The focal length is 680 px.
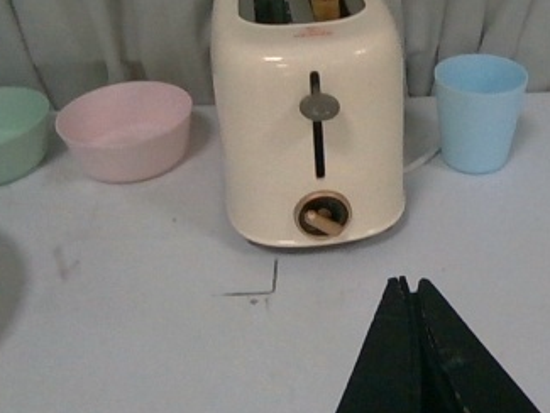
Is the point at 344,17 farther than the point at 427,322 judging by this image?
Yes

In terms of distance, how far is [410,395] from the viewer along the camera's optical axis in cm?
7.5

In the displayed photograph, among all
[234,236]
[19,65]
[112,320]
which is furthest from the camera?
[19,65]

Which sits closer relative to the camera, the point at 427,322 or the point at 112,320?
the point at 427,322

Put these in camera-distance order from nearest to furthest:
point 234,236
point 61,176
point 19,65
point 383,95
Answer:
point 383,95, point 234,236, point 61,176, point 19,65

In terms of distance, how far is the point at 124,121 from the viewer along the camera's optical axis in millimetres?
649

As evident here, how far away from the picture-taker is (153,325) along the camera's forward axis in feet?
1.490

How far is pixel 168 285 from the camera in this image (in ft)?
1.587

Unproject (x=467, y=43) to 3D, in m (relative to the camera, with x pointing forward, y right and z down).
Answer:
(0.621, 0.184, -0.156)

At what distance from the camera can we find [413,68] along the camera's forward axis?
645mm

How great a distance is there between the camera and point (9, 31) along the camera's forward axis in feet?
2.090

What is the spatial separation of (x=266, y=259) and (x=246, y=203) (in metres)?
0.046

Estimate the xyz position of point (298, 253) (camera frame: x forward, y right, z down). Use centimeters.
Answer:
(50.0, 1.8, 3.3)

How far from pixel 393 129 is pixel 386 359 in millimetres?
382

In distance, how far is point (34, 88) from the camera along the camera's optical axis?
678 millimetres

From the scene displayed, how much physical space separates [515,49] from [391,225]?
257 millimetres

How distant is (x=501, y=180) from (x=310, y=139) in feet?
0.698

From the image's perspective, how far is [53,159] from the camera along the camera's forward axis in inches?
24.92

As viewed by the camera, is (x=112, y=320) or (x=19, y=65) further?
(x=19, y=65)

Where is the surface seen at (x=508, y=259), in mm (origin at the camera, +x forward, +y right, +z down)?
(482, 169, 39)

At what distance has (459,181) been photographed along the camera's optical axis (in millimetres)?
561

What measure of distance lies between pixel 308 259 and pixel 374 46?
163 millimetres

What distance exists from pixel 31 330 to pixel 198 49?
301mm
